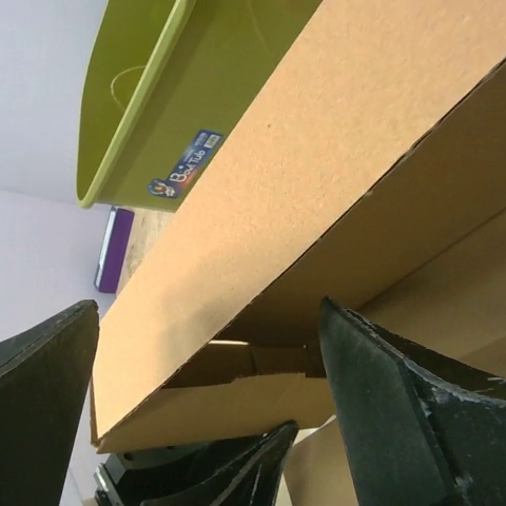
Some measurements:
fingertip plane to the box at pixel (385, 141) (mm):
10
L/R offset from the jaws to the box at pixel (385, 141) (mm; positive means right):
47
gripper approach distance the green tub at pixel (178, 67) (mm):
249
lateral correction for the green tub:
left
